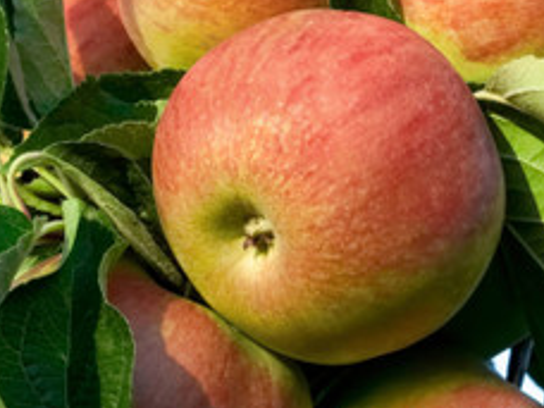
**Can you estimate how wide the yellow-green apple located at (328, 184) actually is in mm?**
76

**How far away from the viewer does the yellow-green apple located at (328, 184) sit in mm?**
512

